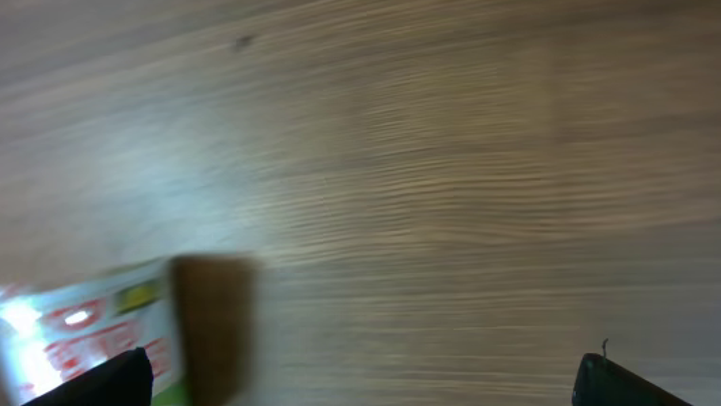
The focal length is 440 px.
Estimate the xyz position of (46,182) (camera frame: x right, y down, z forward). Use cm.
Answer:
(-21.7, -1.4, 30.3)

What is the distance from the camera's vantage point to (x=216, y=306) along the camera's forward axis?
0.265 m

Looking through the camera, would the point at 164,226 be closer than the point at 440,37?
No

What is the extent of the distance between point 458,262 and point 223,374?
155 mm

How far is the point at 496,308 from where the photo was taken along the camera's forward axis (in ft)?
0.738

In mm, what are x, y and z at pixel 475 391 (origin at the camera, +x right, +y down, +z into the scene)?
(60, 98, 225)

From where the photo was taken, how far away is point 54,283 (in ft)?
0.976

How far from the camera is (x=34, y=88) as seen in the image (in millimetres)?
310

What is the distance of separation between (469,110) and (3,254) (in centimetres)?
33.2

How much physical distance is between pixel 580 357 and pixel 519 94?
135 mm

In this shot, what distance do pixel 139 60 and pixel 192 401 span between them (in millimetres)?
220

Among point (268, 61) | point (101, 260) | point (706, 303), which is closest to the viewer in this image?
point (706, 303)

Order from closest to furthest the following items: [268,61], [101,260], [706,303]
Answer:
[706,303] → [268,61] → [101,260]

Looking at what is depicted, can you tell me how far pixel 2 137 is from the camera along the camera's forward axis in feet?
1.036

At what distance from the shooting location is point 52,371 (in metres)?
0.197

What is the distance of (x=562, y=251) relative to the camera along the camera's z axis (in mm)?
218

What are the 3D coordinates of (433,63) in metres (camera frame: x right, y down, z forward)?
(0.040, -0.075, 0.239)

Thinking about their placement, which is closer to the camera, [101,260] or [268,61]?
[268,61]

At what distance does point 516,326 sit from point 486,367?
0.026 metres

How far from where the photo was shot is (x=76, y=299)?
7.86 inches

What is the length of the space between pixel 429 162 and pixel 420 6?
0.283 feet

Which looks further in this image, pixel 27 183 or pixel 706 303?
pixel 27 183

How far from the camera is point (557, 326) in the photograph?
0.217 metres
